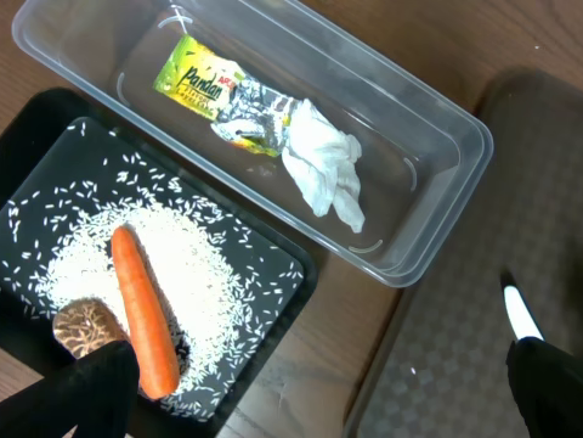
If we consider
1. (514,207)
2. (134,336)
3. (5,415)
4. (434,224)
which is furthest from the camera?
(514,207)

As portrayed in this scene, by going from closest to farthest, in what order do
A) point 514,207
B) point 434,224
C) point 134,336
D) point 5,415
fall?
1. point 5,415
2. point 434,224
3. point 134,336
4. point 514,207

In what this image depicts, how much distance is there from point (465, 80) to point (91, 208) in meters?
0.364

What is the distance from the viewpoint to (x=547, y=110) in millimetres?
364

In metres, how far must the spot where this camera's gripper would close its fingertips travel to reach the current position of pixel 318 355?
0.263

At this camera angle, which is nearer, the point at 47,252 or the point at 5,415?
the point at 5,415

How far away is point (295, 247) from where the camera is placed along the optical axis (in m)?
0.350

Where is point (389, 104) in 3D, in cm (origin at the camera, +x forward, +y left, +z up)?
(31.3, -7.9, 9.3)

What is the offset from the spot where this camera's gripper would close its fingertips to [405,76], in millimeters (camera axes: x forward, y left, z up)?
(175, -72, 134)

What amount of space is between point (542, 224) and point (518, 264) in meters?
0.046

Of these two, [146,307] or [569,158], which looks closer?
[146,307]

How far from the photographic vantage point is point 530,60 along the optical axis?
370 millimetres

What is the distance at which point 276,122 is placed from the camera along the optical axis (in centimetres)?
33.3

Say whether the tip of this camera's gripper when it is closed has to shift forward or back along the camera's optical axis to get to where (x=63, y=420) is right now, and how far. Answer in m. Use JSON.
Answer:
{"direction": "back", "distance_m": 0.021}

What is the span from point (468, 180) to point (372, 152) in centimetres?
11.4

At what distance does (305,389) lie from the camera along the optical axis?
0.340 meters

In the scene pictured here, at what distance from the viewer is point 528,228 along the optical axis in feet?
1.154

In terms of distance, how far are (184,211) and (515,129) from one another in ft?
1.049

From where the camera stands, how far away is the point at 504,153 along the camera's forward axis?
1.180 ft

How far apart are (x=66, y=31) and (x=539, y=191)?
426mm

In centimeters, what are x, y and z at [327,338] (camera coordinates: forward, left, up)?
(34.4, -3.2, -10.5)

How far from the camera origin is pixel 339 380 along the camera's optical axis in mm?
340

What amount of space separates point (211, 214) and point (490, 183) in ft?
0.848

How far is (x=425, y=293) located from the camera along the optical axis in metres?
0.346

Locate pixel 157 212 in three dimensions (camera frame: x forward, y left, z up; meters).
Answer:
(0.356, 0.116, 0.006)

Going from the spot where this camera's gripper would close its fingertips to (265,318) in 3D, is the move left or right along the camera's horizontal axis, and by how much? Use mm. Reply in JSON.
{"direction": "left", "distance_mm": 29}
